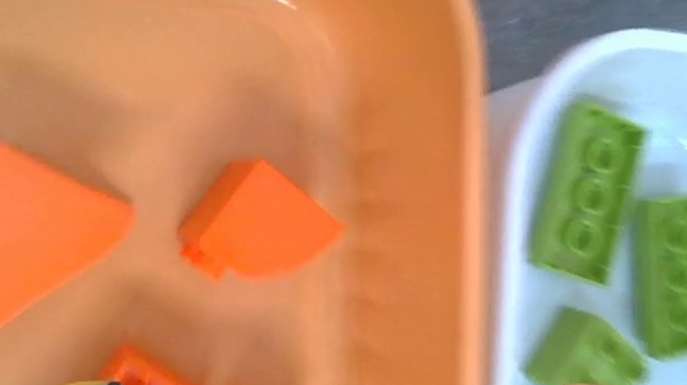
The green brick located at column 589, row 178 length, in cm?
6.3 cm.
Estimate the distance from the camera to the lime green lego located at column 673, row 265. I need it in cm.
25.4 cm.
Measure the straight-line distance from the green brick located at column 589, row 178 to the lime green lego located at column 673, row 265. I need it in cm.
5.4 cm.
